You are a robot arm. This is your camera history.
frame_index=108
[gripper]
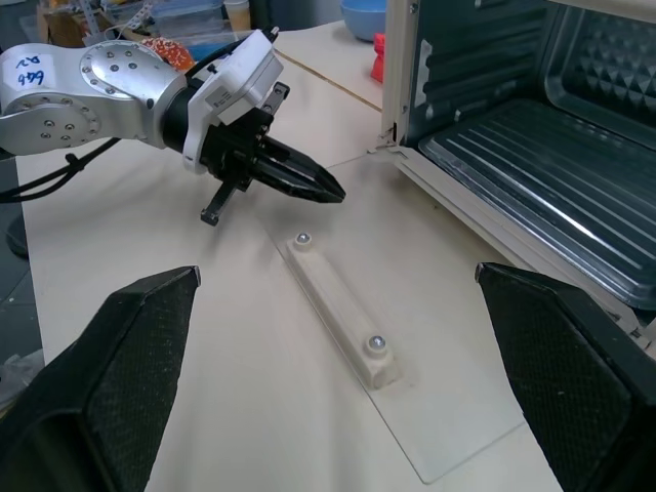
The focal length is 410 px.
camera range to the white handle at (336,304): 0.258 m
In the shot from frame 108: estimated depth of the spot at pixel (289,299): 0.286 m
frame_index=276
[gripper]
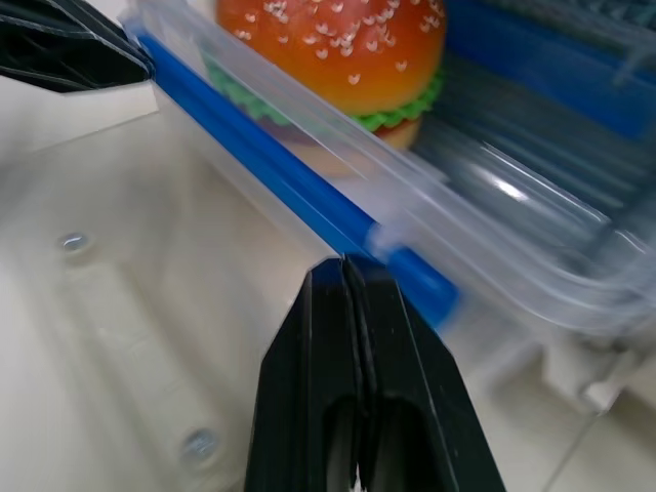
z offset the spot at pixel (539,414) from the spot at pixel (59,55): 0.035 m
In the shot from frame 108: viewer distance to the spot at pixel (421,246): 0.314 m
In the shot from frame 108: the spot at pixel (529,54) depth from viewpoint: 0.379 m
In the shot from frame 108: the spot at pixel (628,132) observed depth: 0.348 m
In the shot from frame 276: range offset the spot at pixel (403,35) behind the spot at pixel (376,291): 0.084 m
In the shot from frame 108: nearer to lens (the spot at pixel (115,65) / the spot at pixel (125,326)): The spot at pixel (125,326)
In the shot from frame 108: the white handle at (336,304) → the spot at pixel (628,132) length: 0.304 m
